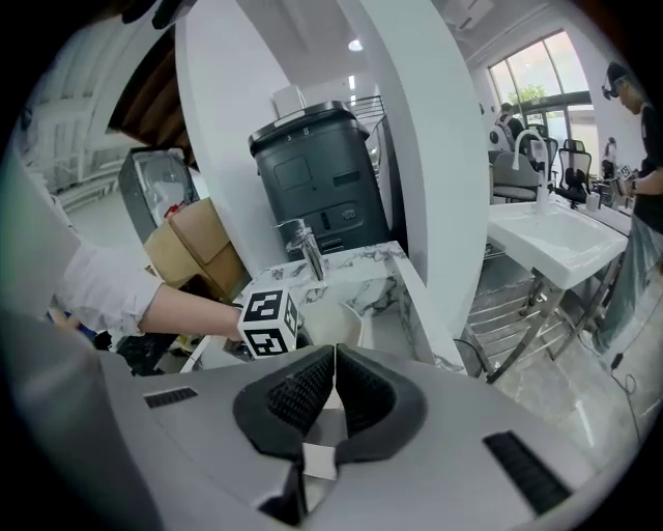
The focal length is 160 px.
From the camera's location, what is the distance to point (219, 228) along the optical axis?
0.71 metres

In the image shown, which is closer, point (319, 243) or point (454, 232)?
point (454, 232)

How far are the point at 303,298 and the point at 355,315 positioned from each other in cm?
18.3

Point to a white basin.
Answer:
(559, 240)

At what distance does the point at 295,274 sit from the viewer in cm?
49.5

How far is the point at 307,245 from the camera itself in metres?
0.39

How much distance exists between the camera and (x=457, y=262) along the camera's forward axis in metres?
0.43

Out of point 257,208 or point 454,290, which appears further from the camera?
point 257,208

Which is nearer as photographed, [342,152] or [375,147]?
[342,152]

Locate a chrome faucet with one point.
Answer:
(305, 249)

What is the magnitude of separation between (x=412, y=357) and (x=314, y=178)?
2.419 ft

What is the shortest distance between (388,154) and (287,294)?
105.1 centimetres

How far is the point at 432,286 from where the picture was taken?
1.601 ft

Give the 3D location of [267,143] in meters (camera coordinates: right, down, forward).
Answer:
(-0.306, -0.572, 0.583)

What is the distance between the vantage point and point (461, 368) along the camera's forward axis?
4.69 inches

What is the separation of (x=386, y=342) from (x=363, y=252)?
248mm

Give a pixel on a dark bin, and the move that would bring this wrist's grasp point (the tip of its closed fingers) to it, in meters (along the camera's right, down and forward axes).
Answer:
[320,172], offset (-0.053, -0.477, 0.532)

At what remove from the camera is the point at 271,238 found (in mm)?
1003

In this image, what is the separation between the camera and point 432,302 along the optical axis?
0.21m

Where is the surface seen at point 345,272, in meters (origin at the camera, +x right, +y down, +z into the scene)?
(0.032, 0.014, 0.439)
